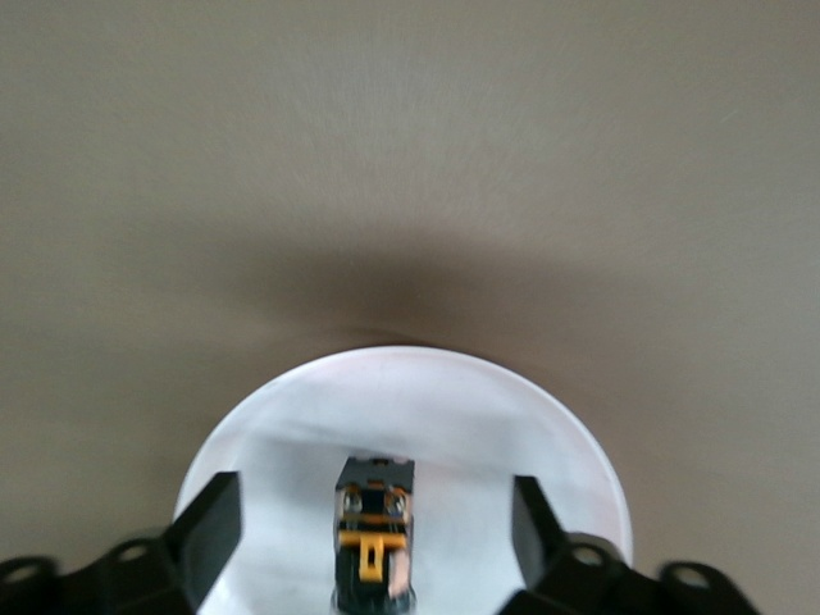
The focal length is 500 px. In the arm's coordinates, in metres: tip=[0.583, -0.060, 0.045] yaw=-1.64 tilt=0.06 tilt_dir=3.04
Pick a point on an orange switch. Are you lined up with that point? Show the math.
Orange switch: pixel (373, 532)
Spot straight below the gripper: (386, 434)
Offset right in the image ~ -0.004 m
Offset up in the image ~ -0.021 m
Image right, in the arm's axes = (cos(yaw), sin(yaw)) = (cos(-1.64), sin(-1.64)) = (-0.069, -0.998)
Image up, in the arm's axes = (-sin(yaw), cos(yaw)) = (0.998, -0.069)
Move = offset right * image right + offset up * image up = -0.004 * (-0.069, -0.998) + (-0.021) * (0.998, -0.069) = (-0.021, 0.005) m
New position = tip + move = (0.583, -0.060) + (-0.021, 0.005) = (0.562, -0.055) m
Distance to move = sqrt((-0.021)**2 + 0.005**2) = 0.022 m
Lined up (within 0.02 m)? 0.022 >= 0.02, so no
